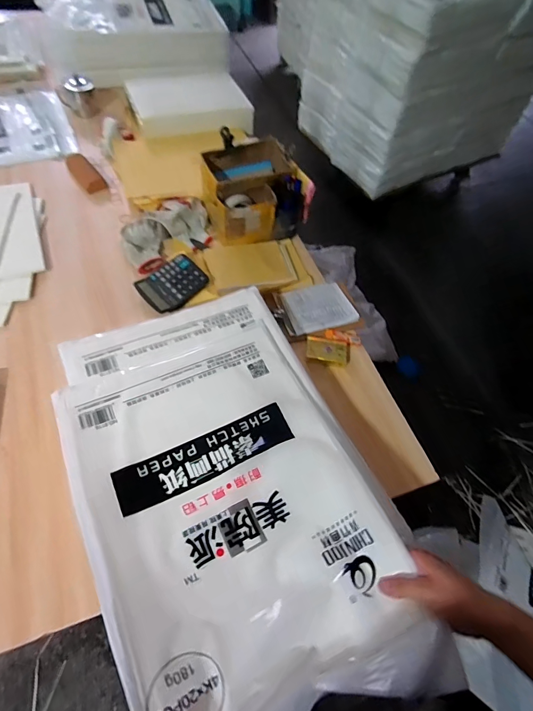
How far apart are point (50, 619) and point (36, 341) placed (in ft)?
1.705

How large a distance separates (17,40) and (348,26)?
1417 mm

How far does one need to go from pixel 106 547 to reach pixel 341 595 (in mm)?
319

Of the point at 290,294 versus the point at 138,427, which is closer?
the point at 138,427

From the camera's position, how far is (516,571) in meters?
1.378

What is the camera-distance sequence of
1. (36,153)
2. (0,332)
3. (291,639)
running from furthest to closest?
(36,153)
(0,332)
(291,639)

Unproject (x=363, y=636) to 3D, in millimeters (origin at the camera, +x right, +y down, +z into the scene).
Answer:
(121, 348, 482)

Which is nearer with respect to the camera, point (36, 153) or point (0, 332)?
point (0, 332)

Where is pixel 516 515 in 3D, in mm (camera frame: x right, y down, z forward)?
(986, 632, 1529)

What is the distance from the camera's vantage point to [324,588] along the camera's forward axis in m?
0.528

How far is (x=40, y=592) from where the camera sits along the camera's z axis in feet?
1.937

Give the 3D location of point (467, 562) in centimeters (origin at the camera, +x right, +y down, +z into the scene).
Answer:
(69.2, 71.2, 133.5)

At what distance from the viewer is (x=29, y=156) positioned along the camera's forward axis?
117.1 cm

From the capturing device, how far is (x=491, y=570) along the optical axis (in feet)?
4.436

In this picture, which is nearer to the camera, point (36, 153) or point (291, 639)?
point (291, 639)

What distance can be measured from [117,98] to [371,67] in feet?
3.998

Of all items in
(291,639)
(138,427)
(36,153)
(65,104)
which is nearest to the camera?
(291,639)

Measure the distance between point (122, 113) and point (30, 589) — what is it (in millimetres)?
1389

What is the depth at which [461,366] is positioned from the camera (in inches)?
79.96

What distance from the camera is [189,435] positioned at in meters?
0.640

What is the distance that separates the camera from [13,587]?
1.946 feet

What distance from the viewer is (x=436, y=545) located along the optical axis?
1.353m

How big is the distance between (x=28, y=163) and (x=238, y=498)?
1170 millimetres
